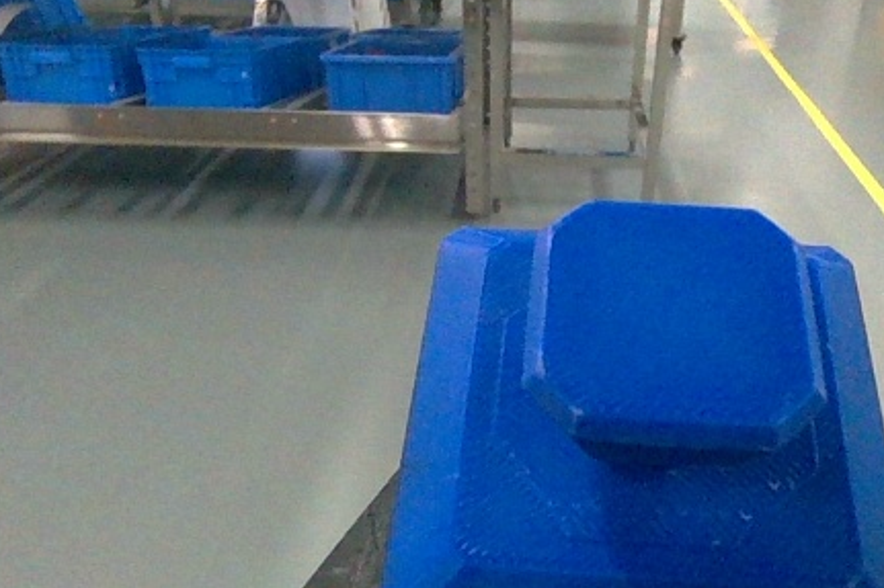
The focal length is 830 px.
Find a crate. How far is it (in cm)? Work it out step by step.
Position in the image: (411, 80)
Edge pixels: (327, 70), (462, 70)
Size in pixels = 462 - 327 = 135 px
Real size ≈ 35.1 cm
Depth = focal length * real size / size in pixels = 830 * 35.1 / 135 = 215.8 cm
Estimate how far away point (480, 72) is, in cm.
225.2
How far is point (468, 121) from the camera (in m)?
2.31
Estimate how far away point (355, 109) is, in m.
2.20
